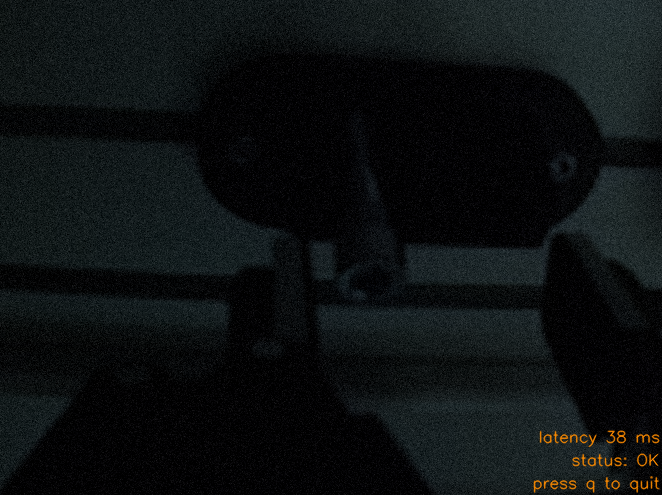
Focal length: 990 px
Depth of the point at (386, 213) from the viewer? Maybe 23.8 cm.
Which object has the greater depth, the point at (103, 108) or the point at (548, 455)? The point at (548, 455), it's more distant.
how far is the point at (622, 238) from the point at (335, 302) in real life Just about 8.5 cm.
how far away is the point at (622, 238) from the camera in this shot 27.7 cm or so.
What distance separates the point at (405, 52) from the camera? 23.8 cm or so.
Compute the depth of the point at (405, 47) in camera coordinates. It's 23.7 cm away.
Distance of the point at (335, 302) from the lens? 28.0 cm.
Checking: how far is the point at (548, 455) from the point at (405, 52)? 14.7 cm
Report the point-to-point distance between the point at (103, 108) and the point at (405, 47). They're about 7.6 cm apart.
